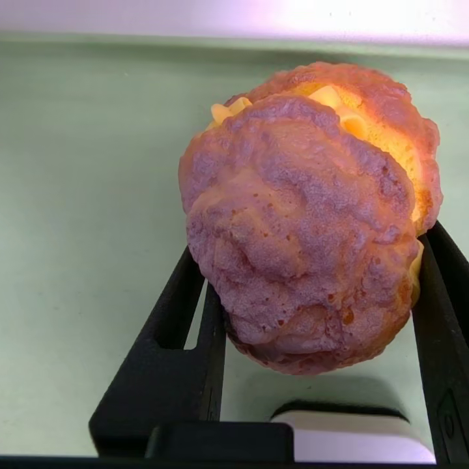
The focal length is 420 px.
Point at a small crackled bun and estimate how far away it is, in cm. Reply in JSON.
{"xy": [307, 221], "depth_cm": 9.5}
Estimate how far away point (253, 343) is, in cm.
10.4
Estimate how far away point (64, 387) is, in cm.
16.3
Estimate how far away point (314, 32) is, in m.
0.140
